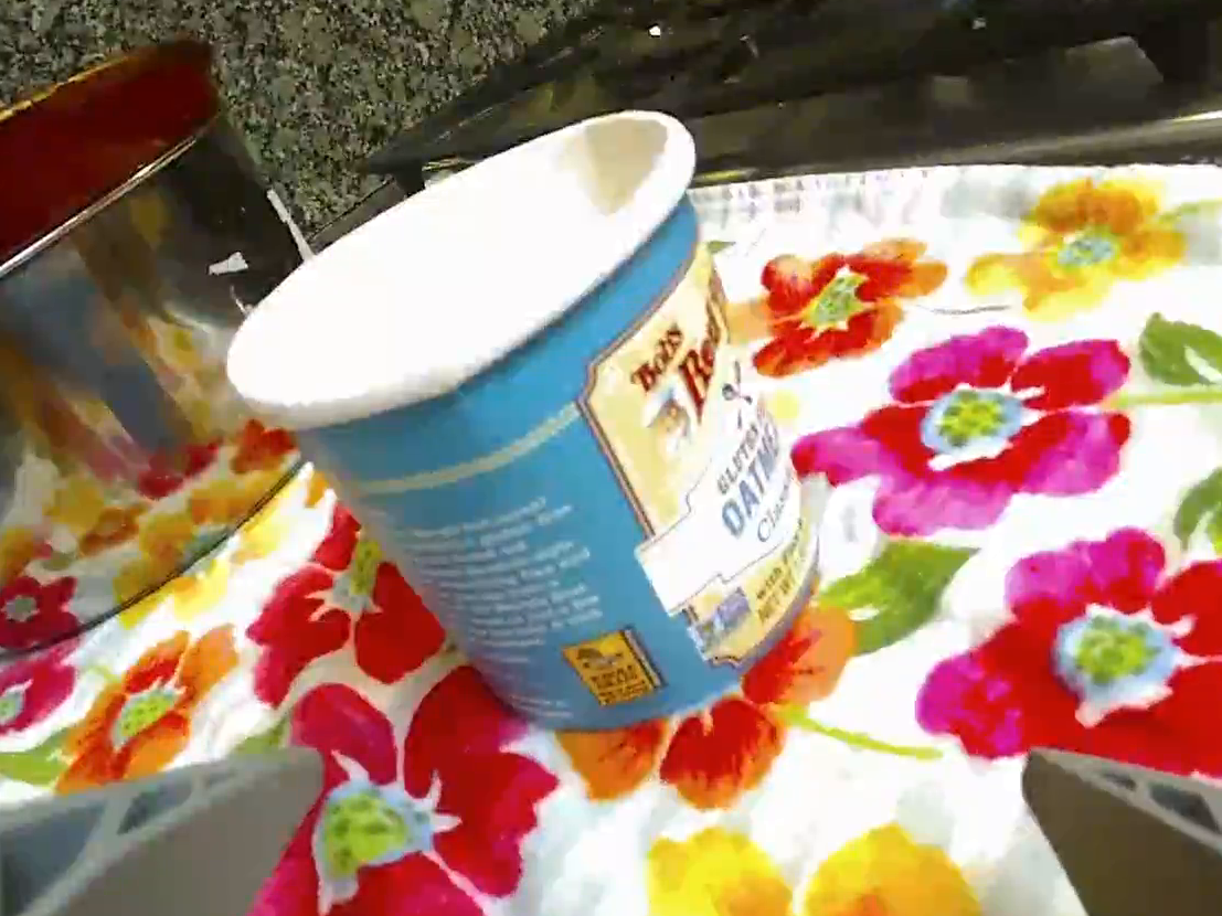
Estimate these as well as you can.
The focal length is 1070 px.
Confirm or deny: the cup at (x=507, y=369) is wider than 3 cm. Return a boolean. True
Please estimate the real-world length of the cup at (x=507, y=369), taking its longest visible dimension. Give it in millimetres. Somewhere around 112 mm.
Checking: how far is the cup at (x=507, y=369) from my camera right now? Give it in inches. About 5.6 in from the camera.
